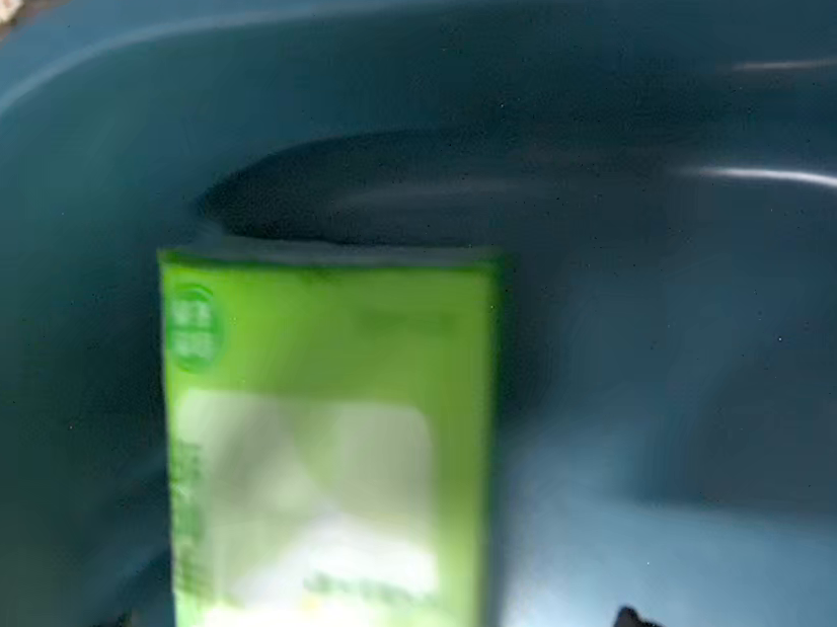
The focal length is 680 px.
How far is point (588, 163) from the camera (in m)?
0.111
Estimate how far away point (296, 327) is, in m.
0.095
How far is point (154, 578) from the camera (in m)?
0.124
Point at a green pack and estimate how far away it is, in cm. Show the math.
Pixel: (330, 351)
Endpoints: (172, 518), (486, 529)
Apparent span = √((486 − 172)² + (529 − 518)²) = 314 px
Actual span ≈ 4.7 cm
Distance from the camera = focal length × actual span / apparent span = 680 × 4.7 / 314 = 10.2 cm
